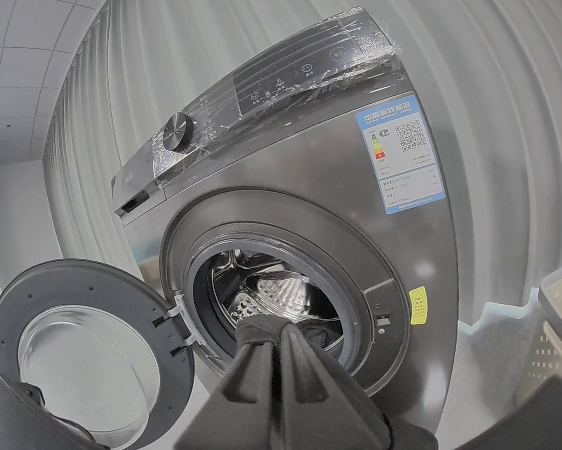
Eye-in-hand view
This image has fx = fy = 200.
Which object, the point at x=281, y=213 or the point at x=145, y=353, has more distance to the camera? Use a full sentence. When the point at x=281, y=213 and the point at x=145, y=353 are compared by camera distance, the farther is the point at x=145, y=353.
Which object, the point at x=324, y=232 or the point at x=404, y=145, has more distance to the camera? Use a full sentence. When the point at x=324, y=232 and the point at x=404, y=145 are compared by camera distance, the farther is the point at x=324, y=232.
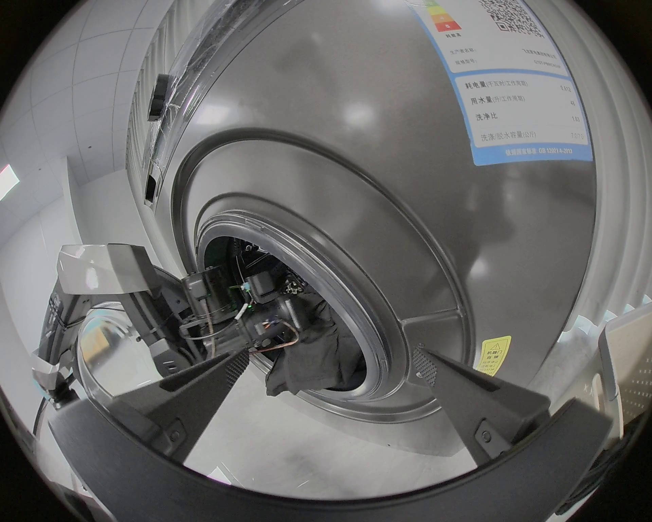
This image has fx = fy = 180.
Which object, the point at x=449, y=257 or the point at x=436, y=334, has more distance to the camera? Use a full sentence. When the point at x=449, y=257 and the point at x=436, y=334 are compared by camera distance, the farther is the point at x=436, y=334.
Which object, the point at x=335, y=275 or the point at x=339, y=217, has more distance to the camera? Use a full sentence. When the point at x=335, y=275 and the point at x=339, y=217 are compared by camera distance, the farther is the point at x=335, y=275.
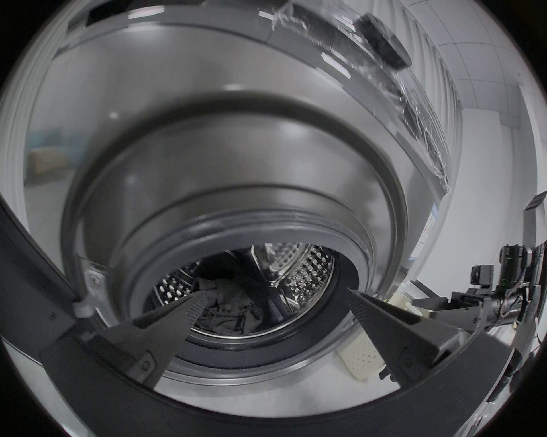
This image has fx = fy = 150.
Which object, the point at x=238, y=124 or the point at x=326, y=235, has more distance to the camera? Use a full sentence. When the point at x=238, y=124 and the point at x=326, y=235 are compared by camera distance, the farther is the point at x=326, y=235.
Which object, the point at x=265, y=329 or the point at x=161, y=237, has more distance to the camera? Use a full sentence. When the point at x=265, y=329 and the point at x=161, y=237 are compared by camera distance, the farther is the point at x=265, y=329.
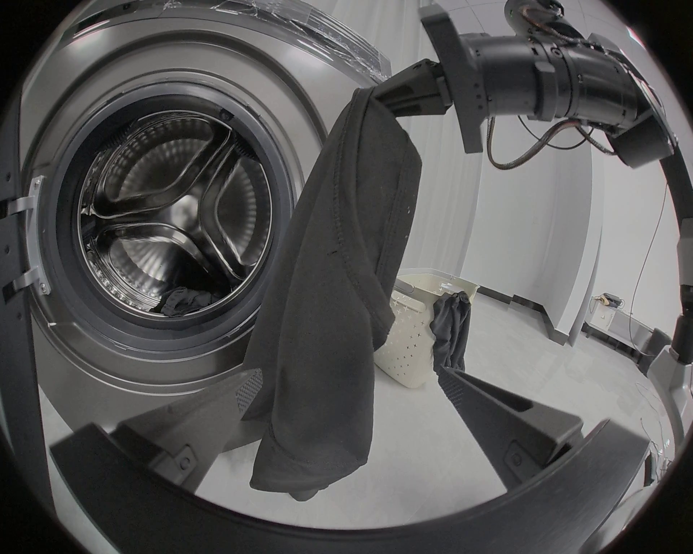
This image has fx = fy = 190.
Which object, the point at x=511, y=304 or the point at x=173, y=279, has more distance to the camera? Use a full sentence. When the point at x=511, y=304 and the point at x=173, y=279 are compared by camera distance, the farther is the point at x=511, y=304.
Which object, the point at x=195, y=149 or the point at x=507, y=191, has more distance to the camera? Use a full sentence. When the point at x=195, y=149 and the point at x=507, y=191 are compared by camera distance, the farther is the point at x=507, y=191.
